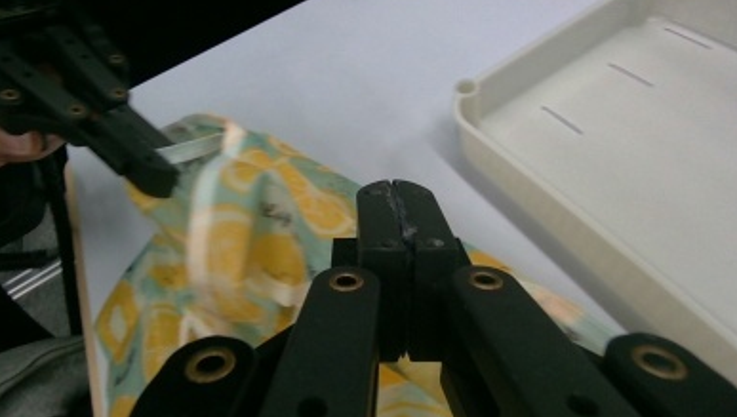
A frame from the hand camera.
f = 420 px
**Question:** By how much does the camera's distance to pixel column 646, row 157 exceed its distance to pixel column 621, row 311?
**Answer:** 44 millimeters

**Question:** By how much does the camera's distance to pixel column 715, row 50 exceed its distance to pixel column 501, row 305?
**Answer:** 219 millimeters

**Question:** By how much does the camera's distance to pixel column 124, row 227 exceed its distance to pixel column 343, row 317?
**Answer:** 260 millimeters

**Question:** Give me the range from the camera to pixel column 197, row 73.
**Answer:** 409 millimeters

